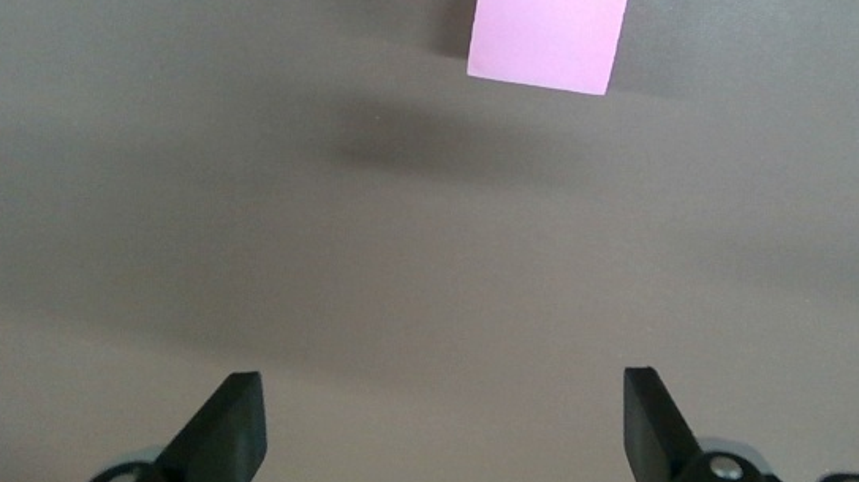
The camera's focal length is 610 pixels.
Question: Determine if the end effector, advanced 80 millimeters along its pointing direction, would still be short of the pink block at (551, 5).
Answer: Yes.

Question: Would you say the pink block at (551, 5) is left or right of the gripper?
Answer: Right.

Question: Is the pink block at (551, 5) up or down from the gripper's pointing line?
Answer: Up.

